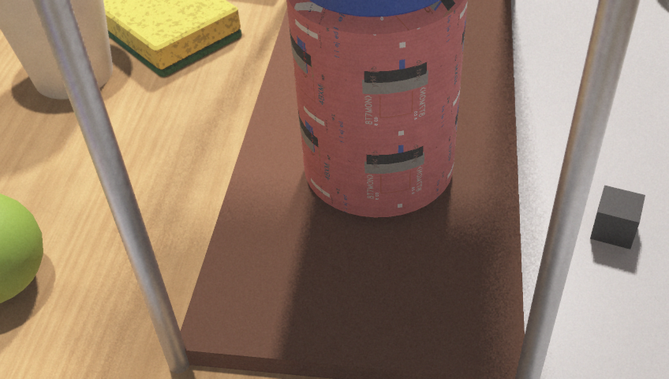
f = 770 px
The spot at 74,208 and the cube near 618,217: distance? Roughly is fine. 30 centimeters
Quick one: the spot at 121,233 nearer the lens than the spot at 342,323? Write 1 for yes and 0 for no. 1
Checking: how far is the spot at 334,193 from my camera right now? Roughly is fine. 41 centimeters
How far from the camera would you say the cube near 618,217 is? Roughly is fine. 40 centimeters
The spot at 342,323 and the spot at 495,87: distance? Roughly is fine. 20 centimeters
Estimate the true distance between the spot at 121,233 and the spot at 334,193. Roughly is fine. 14 centimeters
Camera-to-spot at 110,10 range? Roughly is fine. 56 centimeters
I need the actual distance from the spot at 117,90 to the spot at 110,10, not the on-screen one. Roughly is fine. 7 centimeters
